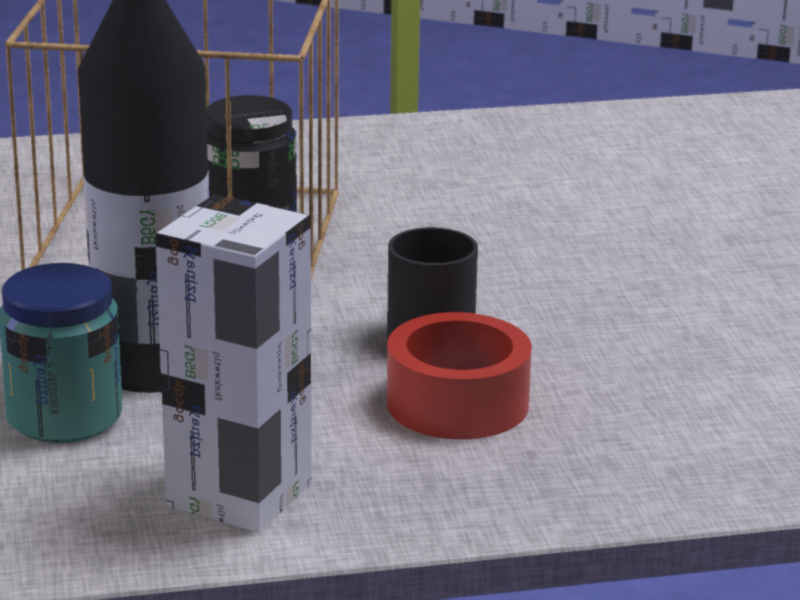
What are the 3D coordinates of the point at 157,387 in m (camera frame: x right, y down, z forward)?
(-0.175, 0.063, 1.580)

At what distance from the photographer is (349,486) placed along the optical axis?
1469 millimetres

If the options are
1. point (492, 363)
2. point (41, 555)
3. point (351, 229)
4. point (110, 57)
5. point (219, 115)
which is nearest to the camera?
point (41, 555)

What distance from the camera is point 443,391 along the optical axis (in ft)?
4.962

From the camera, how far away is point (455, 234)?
1653 mm

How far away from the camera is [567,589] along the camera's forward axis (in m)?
2.891

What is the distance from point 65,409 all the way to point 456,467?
270mm

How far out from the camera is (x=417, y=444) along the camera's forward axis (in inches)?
59.87

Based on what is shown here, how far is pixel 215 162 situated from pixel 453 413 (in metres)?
0.316

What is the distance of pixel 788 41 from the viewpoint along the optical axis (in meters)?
4.699

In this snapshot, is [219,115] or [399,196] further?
[399,196]

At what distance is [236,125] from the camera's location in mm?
1683

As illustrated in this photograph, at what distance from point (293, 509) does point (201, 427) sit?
0.090m

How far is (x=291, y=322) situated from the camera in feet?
4.564

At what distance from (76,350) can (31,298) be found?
46mm

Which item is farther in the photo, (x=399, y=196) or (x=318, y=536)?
(x=399, y=196)

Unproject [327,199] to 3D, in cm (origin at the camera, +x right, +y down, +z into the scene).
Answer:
(-6.1, -8.5, 184.9)
